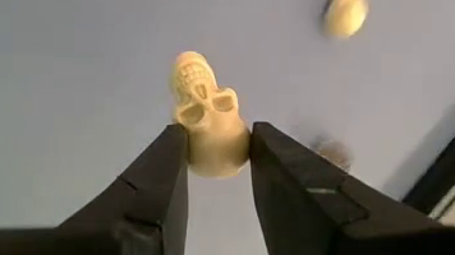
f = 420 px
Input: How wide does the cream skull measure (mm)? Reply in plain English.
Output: About 16mm.
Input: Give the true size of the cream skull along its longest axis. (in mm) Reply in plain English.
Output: That's around 35mm.
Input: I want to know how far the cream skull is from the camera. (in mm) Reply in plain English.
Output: Maybe 106mm.
